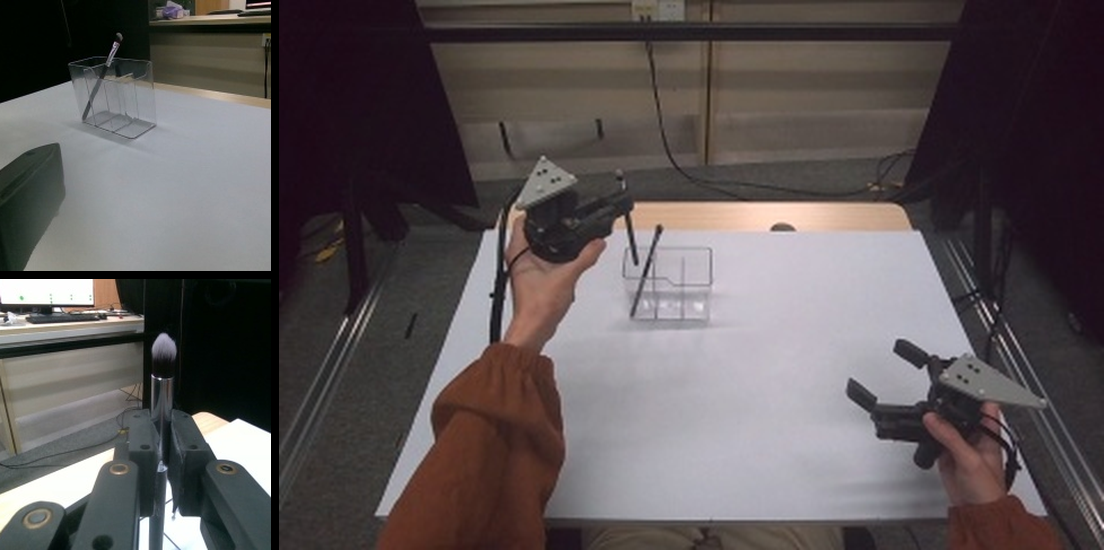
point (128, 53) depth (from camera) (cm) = 128.2
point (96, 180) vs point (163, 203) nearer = point (163, 203)
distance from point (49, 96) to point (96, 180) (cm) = 37.8
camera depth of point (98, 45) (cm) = 113.9
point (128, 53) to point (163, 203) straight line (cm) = 115.7
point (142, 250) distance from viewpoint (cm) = 19.4
